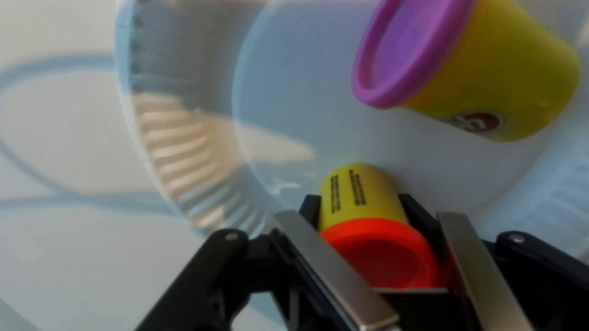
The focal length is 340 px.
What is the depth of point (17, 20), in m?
0.14
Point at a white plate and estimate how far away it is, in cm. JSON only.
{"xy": [248, 118], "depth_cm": 15.4}
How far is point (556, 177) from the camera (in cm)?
14.7
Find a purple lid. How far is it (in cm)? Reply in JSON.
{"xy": [414, 30], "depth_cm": 9.1}
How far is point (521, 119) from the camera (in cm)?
10.0
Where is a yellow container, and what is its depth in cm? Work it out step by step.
Position in the image: (359, 192)
Edges: (322, 198), (397, 193)
Span in pixels = sqrt((397 - 322)^2 + (198 - 193)^2) = 75 px
Real span: about 3.2 cm
Distance = focal length * real span / span in pixels = 340 * 3.2 / 75 = 14.5 cm
